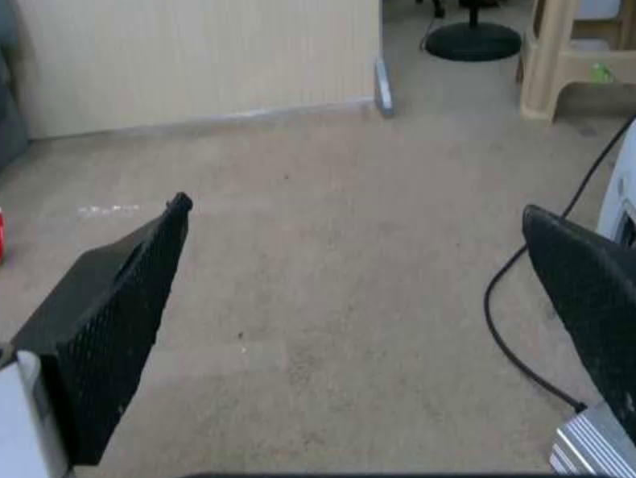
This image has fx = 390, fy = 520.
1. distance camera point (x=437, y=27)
1.90 m
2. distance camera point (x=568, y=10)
0.99 m
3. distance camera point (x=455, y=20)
1.94 m
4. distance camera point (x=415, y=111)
1.22 m
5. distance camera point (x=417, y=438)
0.50 m
